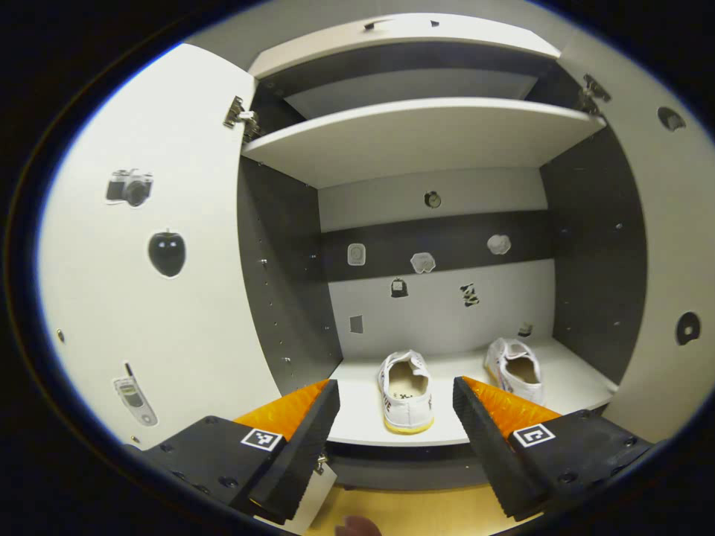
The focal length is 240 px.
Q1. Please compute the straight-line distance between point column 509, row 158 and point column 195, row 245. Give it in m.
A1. 0.483 meters

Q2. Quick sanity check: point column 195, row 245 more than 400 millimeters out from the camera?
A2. nope

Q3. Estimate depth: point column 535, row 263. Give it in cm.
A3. 37.8 centimeters

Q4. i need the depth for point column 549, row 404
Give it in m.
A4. 0.190 meters

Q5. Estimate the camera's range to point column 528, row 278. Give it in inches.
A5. 15.2 inches

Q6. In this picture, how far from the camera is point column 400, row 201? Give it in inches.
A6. 17.4 inches

